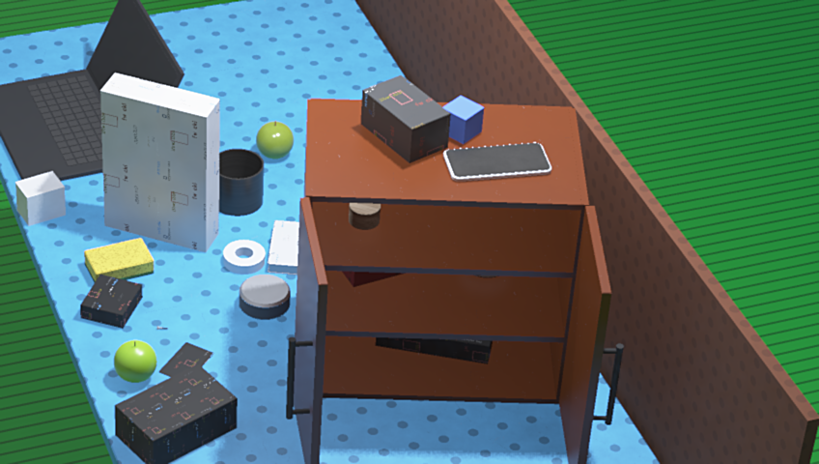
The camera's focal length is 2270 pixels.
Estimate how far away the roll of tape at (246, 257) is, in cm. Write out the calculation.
Real span ≈ 6.8 cm
Endpoints: (223, 257), (264, 257)
Apparent span = 264 − 223 = 41 px
Depth = focal length × real span / apparent span = 2270 × 6.8 / 41 = 376.5 cm
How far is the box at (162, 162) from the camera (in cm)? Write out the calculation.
Real span ≈ 20.1 cm
Endpoints: (103, 162), (219, 163)
Apparent span = √((219 − 103)² + (163 − 162)²) = 116 px
Depth = focal length × real span / apparent span = 2270 × 20.1 / 116 = 393.3 cm
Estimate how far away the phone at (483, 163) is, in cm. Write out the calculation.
Real span ≈ 15.6 cm
Endpoints: (447, 166), (547, 158)
Apparent span = √((547 − 447)² + (166 − 158)²) = 100 px
Depth = focal length × real span / apparent span = 2270 × 15.6 / 100 = 354.1 cm
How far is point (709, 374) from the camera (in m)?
3.34
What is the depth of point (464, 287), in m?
3.63
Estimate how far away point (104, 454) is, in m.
4.56
